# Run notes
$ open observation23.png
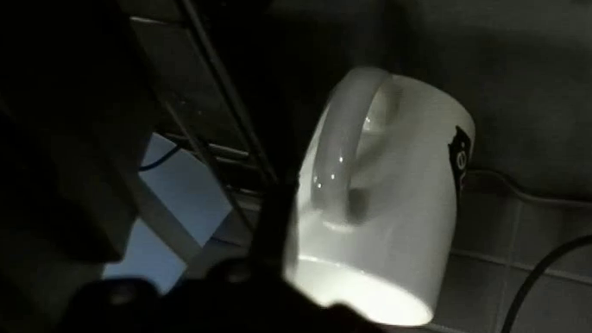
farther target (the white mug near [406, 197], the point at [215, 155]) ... The point at [215, 155].
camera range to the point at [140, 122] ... 21.9 cm.
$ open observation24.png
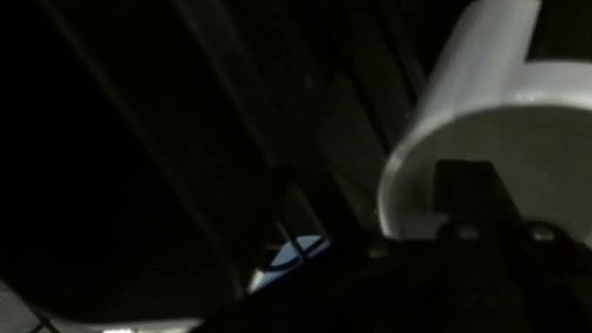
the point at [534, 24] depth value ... 13.9 cm.
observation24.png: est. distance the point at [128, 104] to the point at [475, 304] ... 5.9 cm.
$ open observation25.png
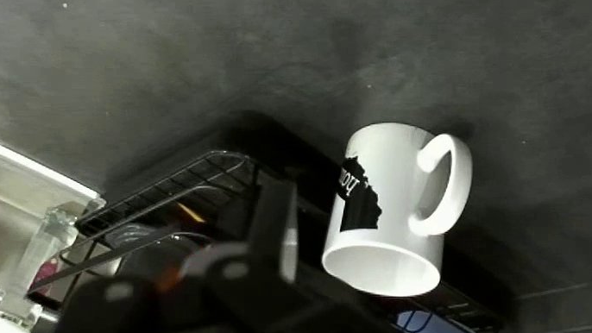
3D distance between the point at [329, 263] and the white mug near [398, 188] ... 7.7 cm.
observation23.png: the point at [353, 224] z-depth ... 27.2 cm.
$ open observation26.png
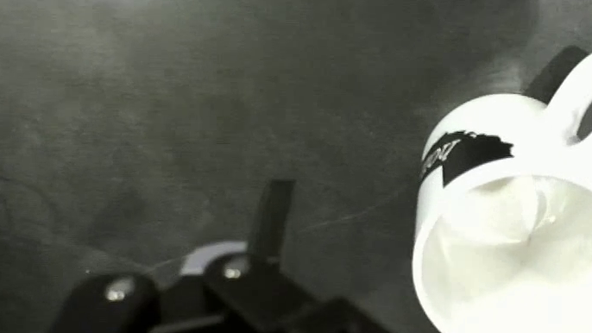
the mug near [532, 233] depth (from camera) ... 33.2 cm.
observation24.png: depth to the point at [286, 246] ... 27.8 cm.
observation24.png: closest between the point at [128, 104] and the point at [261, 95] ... The point at [128, 104].
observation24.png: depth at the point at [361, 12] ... 18.9 cm.
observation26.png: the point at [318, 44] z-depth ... 33.1 cm.
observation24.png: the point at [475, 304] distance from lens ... 9.6 cm.
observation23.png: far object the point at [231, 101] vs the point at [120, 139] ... The point at [231, 101].
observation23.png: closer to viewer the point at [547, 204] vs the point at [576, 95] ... The point at [576, 95].
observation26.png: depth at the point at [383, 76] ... 33.0 cm.
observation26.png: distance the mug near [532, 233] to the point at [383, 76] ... 11.6 cm.
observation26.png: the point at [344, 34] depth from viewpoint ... 32.6 cm.
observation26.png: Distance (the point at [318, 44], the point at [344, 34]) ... 1.5 cm.
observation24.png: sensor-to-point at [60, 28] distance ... 8.5 cm.
